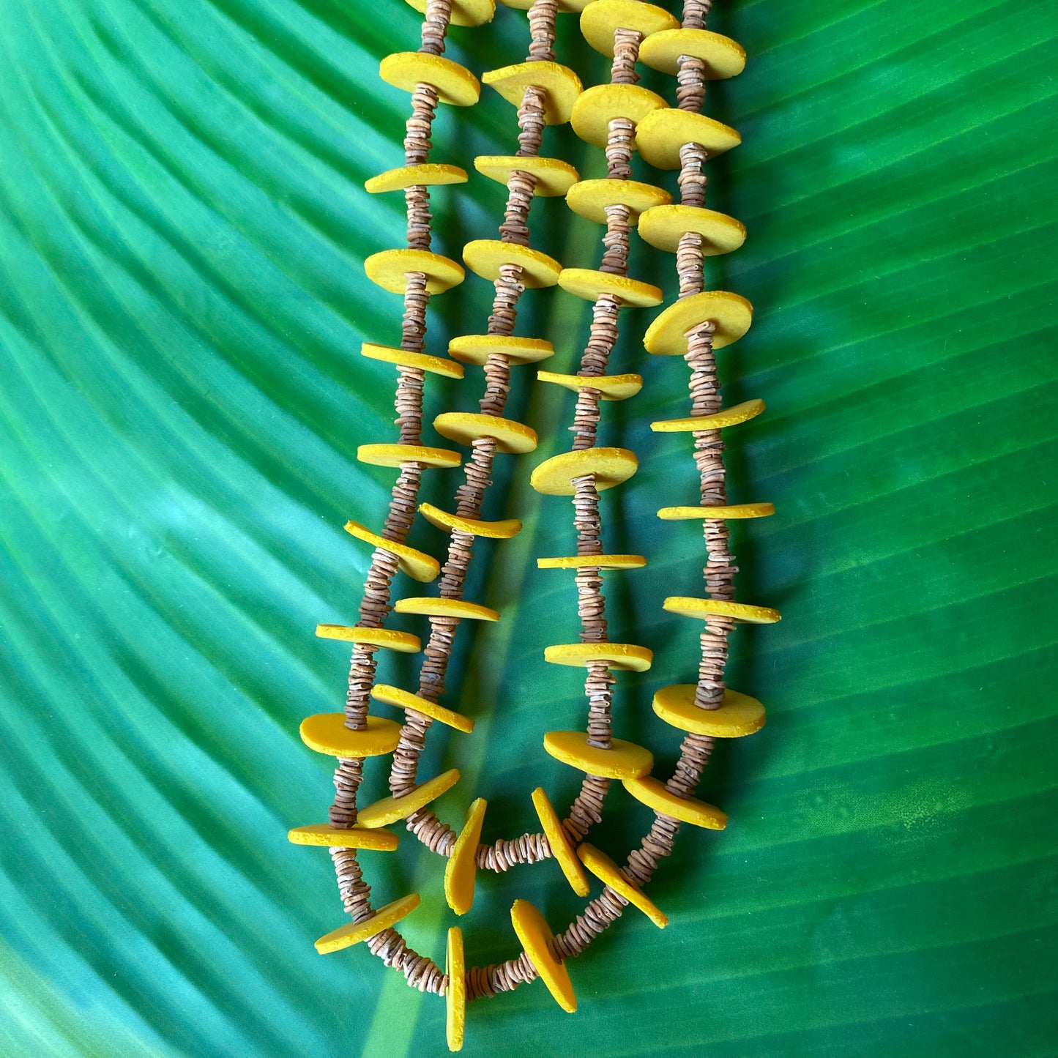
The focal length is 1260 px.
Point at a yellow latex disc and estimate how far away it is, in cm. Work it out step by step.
Location: (695, 314)
Edges: (643, 339), (753, 306)
Size in the image = √((753 - 643)² + (339 - 306)²) = 115 px
Real size ≈ 2.4 cm
Depth = focal length · real size / size in the image = 1260 · 2.4 / 115 = 26.3 cm
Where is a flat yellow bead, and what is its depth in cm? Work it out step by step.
Location: (465, 861)
Edges: (455, 912), (478, 798)
Size in the image = √((478 - 455)² + (912 - 798)²) = 116 px
Real size ≈ 2.5 cm
Depth = focal length · real size / size in the image = 1260 · 2.5 / 116 = 27.2 cm
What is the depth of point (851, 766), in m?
0.267
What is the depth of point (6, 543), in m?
0.328
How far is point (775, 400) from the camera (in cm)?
28.1
